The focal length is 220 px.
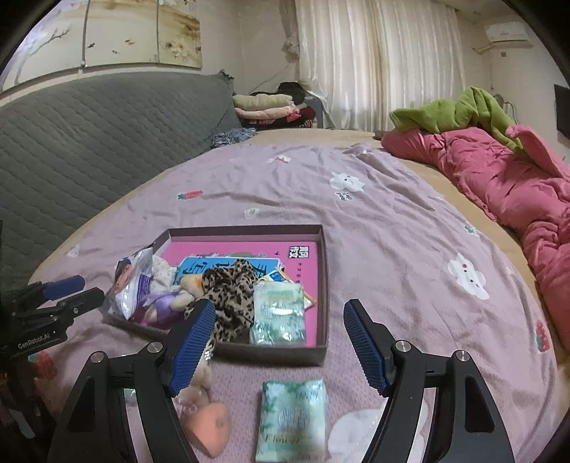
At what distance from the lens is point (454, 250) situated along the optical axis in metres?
0.301

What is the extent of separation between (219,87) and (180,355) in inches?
73.12

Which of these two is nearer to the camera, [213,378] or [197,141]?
[213,378]

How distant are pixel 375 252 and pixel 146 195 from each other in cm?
67.5

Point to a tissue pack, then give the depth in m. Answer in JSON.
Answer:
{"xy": [280, 313], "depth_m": 0.205}

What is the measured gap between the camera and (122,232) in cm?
44.5

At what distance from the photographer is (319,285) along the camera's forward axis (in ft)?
0.914

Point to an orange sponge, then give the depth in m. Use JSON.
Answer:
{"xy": [210, 424], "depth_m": 0.126}

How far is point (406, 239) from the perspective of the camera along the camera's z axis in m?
0.338

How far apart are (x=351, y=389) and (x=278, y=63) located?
3026mm

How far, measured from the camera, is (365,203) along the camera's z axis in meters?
0.448

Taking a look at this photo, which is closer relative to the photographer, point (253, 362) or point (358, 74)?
point (253, 362)

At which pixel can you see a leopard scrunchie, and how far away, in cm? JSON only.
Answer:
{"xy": [232, 296], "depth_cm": 20.1}

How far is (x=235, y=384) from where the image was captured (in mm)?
179

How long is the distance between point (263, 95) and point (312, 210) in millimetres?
1685

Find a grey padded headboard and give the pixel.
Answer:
(89, 142)

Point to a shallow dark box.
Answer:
(322, 281)

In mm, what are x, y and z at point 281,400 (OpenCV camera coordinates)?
(0, 124, 143)

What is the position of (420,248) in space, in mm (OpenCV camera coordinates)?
(234, 7, 316)

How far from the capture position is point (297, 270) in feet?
1.028

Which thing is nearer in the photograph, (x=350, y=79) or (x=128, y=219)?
(x=128, y=219)

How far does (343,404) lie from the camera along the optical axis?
15.2 cm
